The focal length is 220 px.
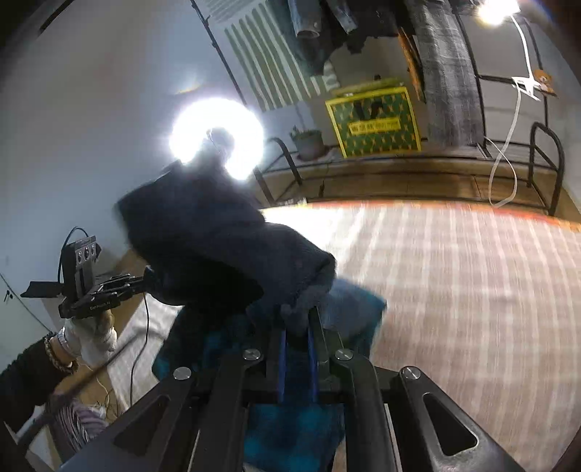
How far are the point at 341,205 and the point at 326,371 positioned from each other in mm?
434

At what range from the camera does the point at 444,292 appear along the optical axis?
23.9cm

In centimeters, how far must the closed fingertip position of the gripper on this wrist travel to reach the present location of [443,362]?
19.0

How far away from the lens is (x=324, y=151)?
1.021 metres

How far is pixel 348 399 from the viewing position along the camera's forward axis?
5.7 cm

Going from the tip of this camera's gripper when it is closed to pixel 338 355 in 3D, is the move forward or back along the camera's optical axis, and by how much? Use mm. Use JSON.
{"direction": "back", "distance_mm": 53}

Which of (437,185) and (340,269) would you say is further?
(437,185)

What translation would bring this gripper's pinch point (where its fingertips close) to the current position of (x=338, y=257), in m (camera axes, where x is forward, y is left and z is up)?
(0.231, -0.075, 0.027)

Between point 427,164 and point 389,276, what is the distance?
3.610ft

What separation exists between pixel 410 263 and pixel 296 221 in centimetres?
26.8

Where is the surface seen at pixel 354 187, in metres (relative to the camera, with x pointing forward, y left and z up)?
(1.133, -0.332, 0.347)

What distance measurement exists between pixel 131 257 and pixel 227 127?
1950 millimetres

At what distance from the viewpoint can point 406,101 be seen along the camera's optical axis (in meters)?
0.584

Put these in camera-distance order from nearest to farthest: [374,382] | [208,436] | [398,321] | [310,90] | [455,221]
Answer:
[208,436] < [374,382] < [398,321] < [455,221] < [310,90]

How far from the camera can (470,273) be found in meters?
0.237

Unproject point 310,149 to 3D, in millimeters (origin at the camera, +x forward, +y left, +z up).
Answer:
(1006, -90, 498)

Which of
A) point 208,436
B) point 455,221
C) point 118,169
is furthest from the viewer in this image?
point 118,169

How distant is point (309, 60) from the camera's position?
51.7cm

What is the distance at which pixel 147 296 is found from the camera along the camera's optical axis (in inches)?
20.59

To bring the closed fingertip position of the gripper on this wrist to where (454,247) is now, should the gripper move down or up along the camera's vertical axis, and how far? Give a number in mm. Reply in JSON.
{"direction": "up", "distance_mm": 43}

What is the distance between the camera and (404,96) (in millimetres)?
575

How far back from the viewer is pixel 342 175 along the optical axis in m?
1.255

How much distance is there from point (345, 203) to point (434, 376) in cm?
38.0

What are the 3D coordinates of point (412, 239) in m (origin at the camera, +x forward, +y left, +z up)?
(0.324, -0.194, 0.020)

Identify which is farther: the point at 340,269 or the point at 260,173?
the point at 260,173

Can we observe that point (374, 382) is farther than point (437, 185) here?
No

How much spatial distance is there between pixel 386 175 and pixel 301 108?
579 millimetres
